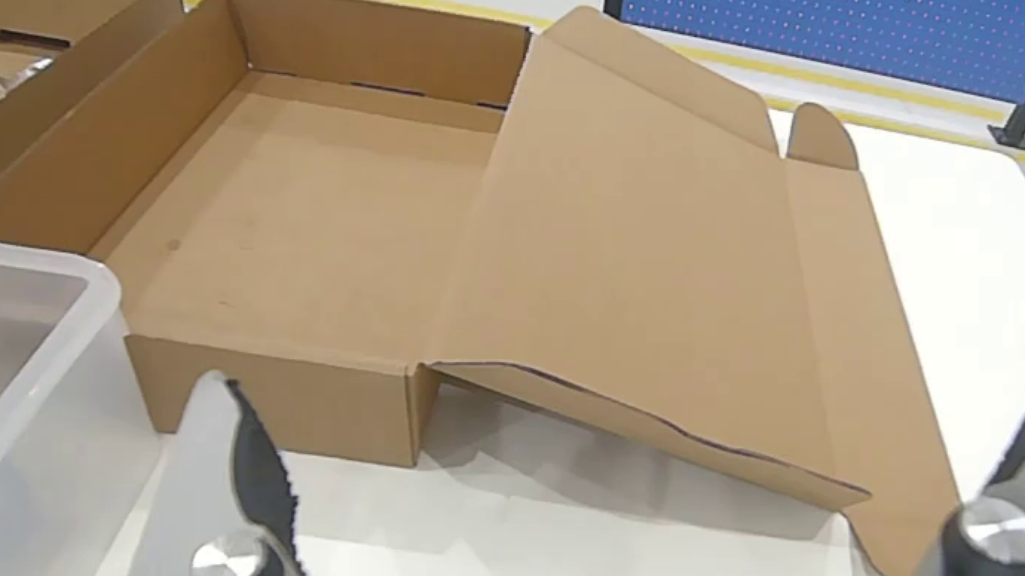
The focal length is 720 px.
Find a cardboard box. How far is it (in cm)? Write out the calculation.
Position in the image: (315, 205)
Edges: (32, 149), (905, 327)
Span in the image = √((905 - 32)² + (327 - 149)²) = 891 px
Actual span ≈ 48.2 cm
Distance from the camera = focal length × actual span / span in the image = 720 × 48.2 / 891 = 38.9 cm
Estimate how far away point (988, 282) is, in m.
0.485
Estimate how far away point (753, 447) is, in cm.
32.3
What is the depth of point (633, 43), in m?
0.522
